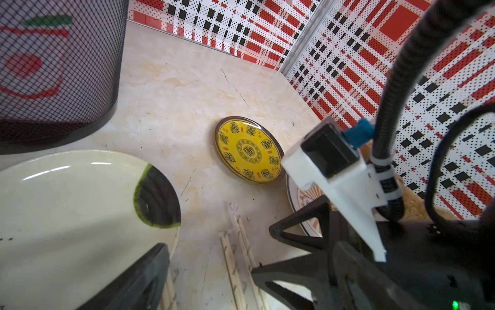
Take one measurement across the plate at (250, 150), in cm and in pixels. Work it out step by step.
Real size: about 14.4 cm
Edge pixels: (221, 120), (276, 180)
Size in the image = sqrt((276 - 221)^2 + (180 - 120)^2) = 81 px
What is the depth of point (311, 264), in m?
0.135
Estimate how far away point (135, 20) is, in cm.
45.3
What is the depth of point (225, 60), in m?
0.541
